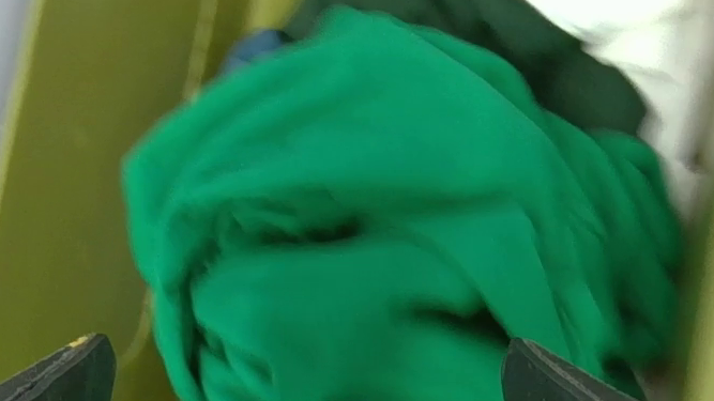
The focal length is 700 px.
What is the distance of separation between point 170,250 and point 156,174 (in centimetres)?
3.4

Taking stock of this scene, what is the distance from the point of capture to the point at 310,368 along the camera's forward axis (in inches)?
7.70

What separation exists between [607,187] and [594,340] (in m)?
0.05

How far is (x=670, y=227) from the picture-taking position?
242 millimetres

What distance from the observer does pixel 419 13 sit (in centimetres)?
28.6

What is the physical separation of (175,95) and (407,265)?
23.0 centimetres

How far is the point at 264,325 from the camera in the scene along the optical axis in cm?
19.7

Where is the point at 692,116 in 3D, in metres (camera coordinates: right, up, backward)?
(0.116, 0.029, -0.253)

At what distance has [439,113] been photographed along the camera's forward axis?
217 mm

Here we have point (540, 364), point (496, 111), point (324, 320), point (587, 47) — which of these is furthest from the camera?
point (587, 47)

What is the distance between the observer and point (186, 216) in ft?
0.69

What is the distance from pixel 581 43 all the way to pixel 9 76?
0.24m

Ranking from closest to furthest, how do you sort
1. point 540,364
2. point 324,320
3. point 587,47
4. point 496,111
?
1. point 540,364
2. point 324,320
3. point 496,111
4. point 587,47

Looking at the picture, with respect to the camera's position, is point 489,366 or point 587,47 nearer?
point 489,366

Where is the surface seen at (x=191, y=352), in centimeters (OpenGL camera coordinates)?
(-5.3, -4.9, -21.6)

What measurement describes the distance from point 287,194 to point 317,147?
0.02m

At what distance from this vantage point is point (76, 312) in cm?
32.7

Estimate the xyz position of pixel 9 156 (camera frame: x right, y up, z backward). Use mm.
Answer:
(-147, 19, -286)

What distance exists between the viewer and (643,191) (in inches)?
9.55

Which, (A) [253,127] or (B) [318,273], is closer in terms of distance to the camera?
(B) [318,273]

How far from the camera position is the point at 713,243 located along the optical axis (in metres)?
0.20

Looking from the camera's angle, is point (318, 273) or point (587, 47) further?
point (587, 47)

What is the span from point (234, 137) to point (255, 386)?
0.08 metres
